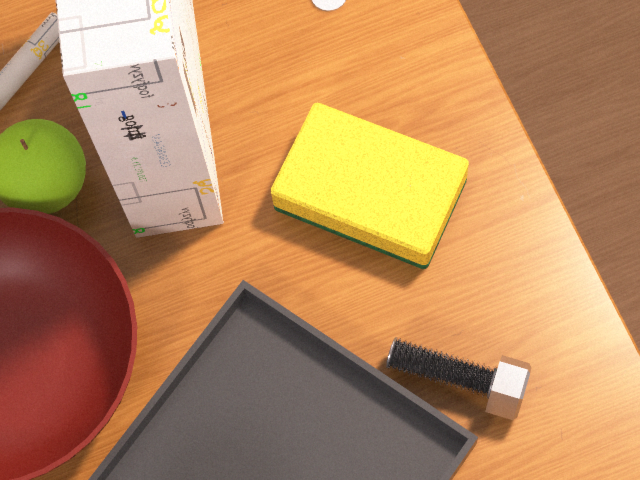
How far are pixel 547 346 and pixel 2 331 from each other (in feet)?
1.09

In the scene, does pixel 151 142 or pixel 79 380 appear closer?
pixel 151 142

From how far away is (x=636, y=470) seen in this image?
82.2cm

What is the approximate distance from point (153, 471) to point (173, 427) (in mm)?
28

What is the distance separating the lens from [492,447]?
83.1 centimetres

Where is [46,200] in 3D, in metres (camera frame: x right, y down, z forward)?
(-0.166, -0.024, 0.863)

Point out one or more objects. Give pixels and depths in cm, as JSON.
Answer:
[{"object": "bolt", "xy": [492, 382], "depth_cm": 82.0}]

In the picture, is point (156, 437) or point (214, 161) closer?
point (156, 437)

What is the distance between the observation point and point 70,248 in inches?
33.83

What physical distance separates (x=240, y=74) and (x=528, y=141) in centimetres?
19.2

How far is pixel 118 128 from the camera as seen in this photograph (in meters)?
0.75

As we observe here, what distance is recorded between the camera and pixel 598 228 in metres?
1.84

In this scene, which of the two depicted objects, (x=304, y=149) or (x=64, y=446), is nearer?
(x=64, y=446)

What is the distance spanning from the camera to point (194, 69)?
844 millimetres

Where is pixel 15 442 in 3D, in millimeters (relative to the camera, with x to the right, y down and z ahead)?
(-180, 120, 839)

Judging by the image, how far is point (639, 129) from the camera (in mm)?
1888

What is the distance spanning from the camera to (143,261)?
88.5cm

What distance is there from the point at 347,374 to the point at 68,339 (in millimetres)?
171
